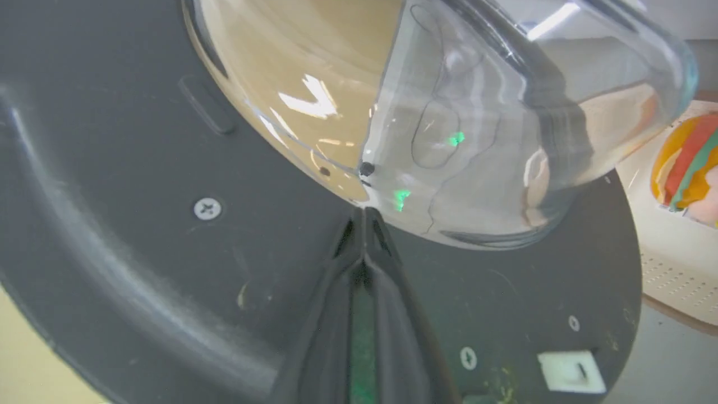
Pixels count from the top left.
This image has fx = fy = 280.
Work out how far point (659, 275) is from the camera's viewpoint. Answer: Estimated at 40 cm.
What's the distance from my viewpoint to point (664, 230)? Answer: The depth is 39 cm.
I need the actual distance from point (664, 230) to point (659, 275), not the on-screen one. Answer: It's about 7 cm.
